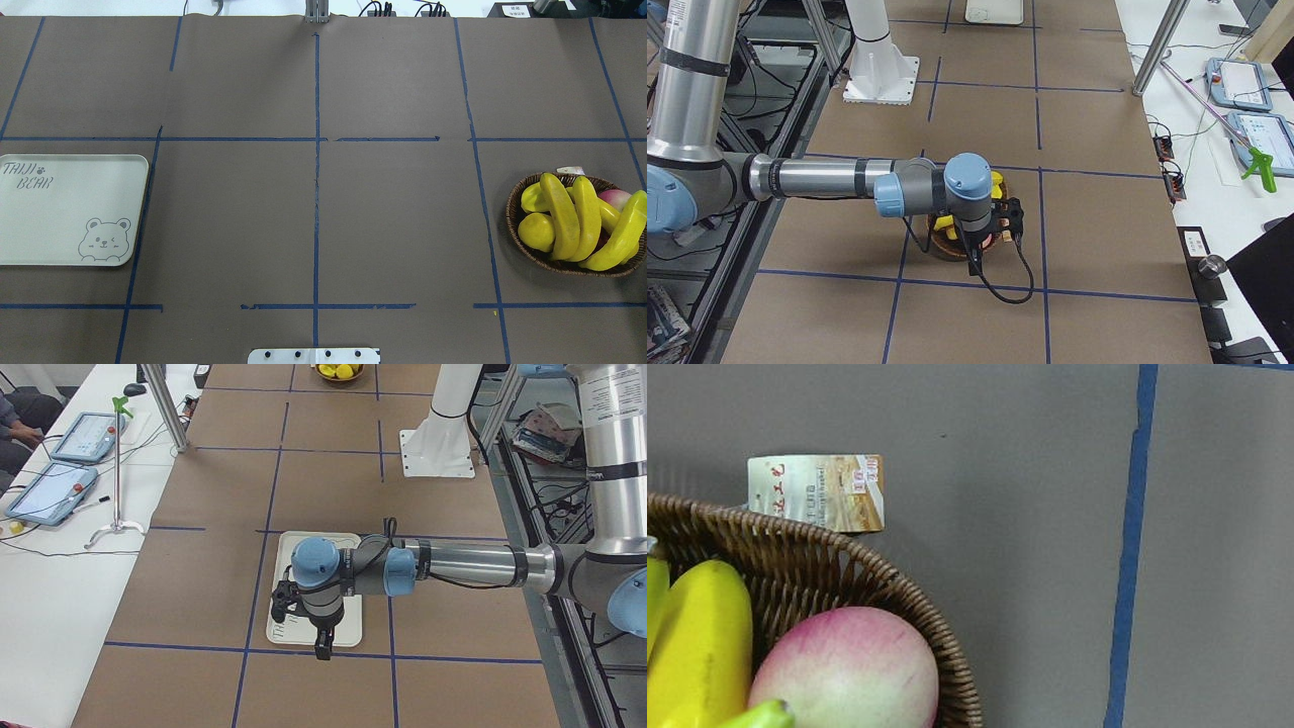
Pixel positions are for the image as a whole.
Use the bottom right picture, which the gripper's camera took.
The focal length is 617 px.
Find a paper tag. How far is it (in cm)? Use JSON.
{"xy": [816, 492], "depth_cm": 33.5}
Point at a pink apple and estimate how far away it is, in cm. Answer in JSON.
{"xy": [842, 698], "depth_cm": 25.5}
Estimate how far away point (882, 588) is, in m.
0.314
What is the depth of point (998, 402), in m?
0.345
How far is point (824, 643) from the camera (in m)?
0.265
